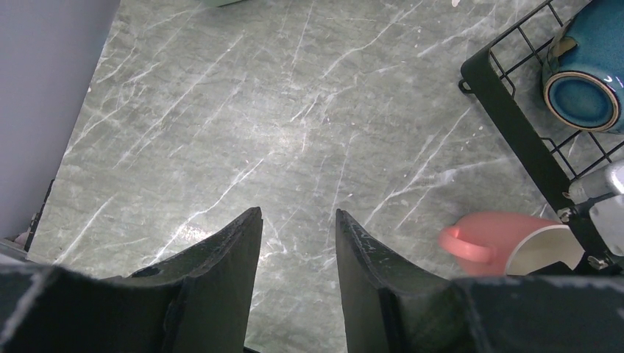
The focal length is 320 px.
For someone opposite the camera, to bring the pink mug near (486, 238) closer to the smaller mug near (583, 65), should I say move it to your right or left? Left.
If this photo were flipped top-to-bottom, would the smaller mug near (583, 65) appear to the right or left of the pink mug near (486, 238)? Right.
